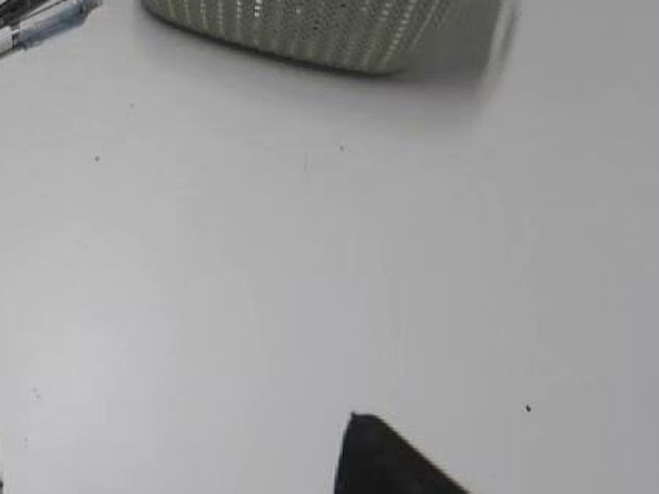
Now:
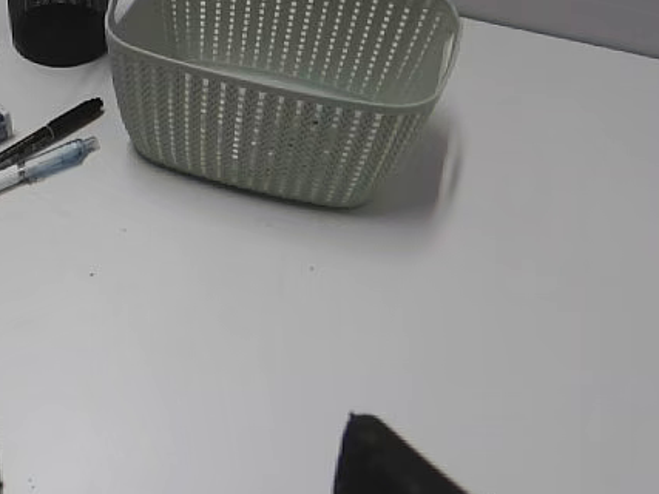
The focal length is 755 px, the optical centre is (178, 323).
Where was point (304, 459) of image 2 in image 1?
[325, 365]
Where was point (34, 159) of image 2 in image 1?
[30, 19]
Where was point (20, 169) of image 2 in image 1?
[14, 31]
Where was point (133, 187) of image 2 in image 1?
[141, 52]
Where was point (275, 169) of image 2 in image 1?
[303, 29]
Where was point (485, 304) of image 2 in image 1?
[533, 189]
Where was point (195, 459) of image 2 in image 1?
[208, 365]
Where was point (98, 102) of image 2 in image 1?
out of view
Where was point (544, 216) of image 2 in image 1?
[607, 83]
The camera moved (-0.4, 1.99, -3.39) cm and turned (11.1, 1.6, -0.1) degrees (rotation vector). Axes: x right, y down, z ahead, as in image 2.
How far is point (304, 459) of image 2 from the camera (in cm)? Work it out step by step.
Match in image 1: (325, 365)
Lens distortion: small
With the camera's turn undone = (325, 365) rotated by (-11.1, -1.6, 0.1) degrees = (307, 515)
Shift in y = 515 - 459 = 56 px
Pixels from centre = 515 - 323 = 192 px
Depth = (focal length * move down - pixels from centre * move ahead) / shift = (755 * 1.99 - 192 * (-3.39)) / 56 = (1502.45 - (-650.88)) / 56 = 2153.33 / 56 = 38.5 cm
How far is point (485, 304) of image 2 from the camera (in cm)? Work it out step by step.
Match in image 1: (533, 189)
Lens distortion: small
With the camera's turn undone = (533, 189) rotated by (-11.1, -1.6, 0.1) degrees = (503, 338)
Shift in y = 338 - 304 = 34 px
Pixels from centre = 338 - 323 = 15 px
Depth = (focal length * move down - pixels from centre * move ahead) / shift = (755 * 1.99 - 15 * (-3.39)) / 34 = (1502.45 - (-50.85)) / 34 = 1553.3 / 34 = 45.7 cm
